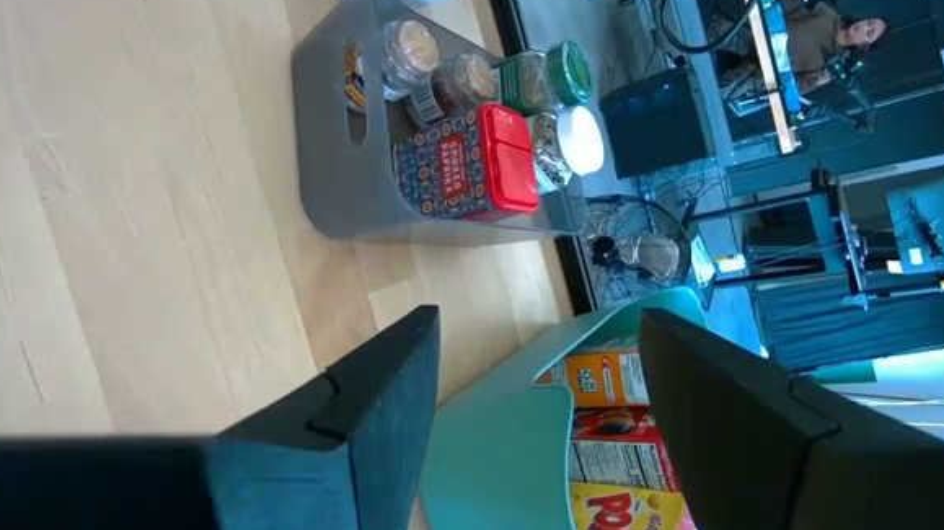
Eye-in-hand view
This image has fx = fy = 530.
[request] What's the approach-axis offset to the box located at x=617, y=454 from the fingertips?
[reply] Around 203 mm
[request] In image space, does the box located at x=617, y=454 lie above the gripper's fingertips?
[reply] No
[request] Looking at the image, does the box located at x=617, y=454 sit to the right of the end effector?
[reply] Yes
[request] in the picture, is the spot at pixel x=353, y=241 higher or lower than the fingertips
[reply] Higher
